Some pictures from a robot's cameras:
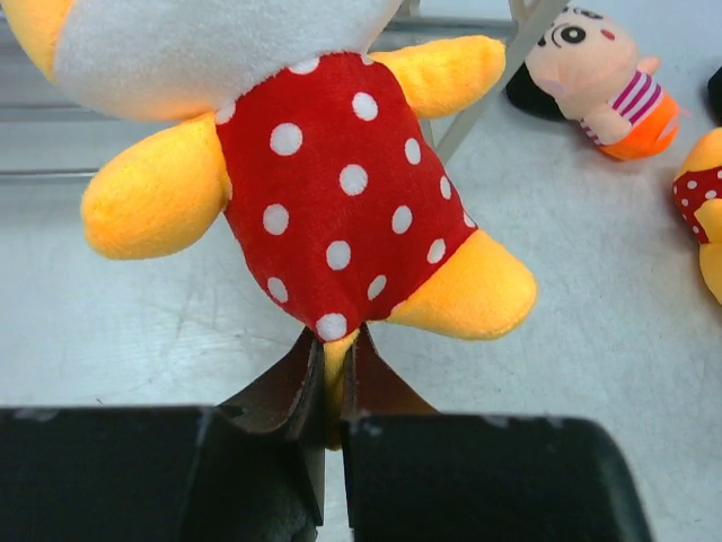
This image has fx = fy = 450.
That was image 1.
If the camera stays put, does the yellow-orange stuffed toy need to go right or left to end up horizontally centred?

left

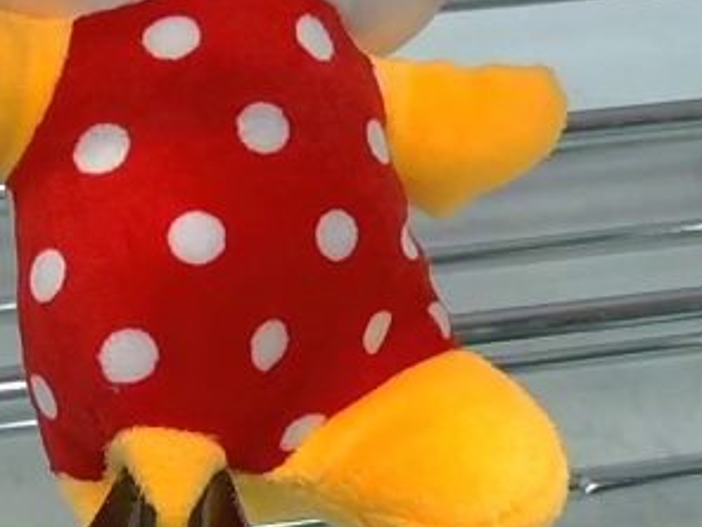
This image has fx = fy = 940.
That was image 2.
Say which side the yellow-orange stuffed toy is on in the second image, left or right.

left

